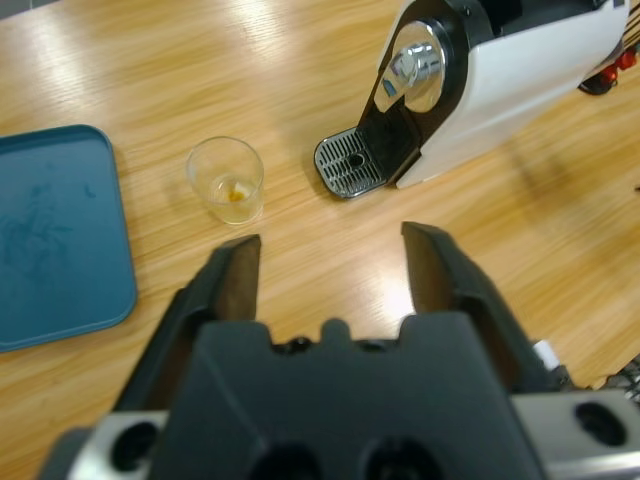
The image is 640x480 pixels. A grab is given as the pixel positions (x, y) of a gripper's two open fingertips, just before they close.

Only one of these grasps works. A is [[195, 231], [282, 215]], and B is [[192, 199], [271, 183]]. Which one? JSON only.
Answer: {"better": "B", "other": "slips"}

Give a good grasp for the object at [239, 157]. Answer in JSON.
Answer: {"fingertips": [[193, 203], [270, 180]]}

